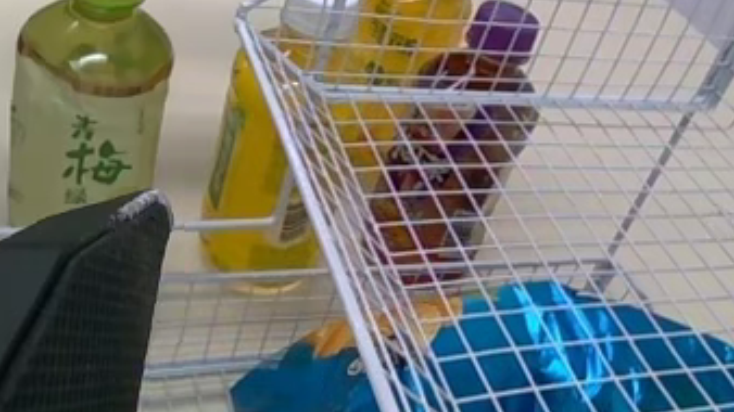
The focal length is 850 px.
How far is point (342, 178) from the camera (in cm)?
23.4
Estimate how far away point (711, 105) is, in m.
0.352
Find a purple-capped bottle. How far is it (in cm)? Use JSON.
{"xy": [452, 150], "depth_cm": 37.7}
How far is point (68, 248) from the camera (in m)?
0.074
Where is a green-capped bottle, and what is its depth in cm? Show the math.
Pixel: (96, 57)
Edges: (16, 75), (165, 90)
Size in pixels = √((165 - 16)² + (90 - 75)²) = 150 px
Actual size ≈ 5.5 cm
Depth = focal length · actual size / size in pixels = 850 · 5.5 / 150 = 31.2 cm
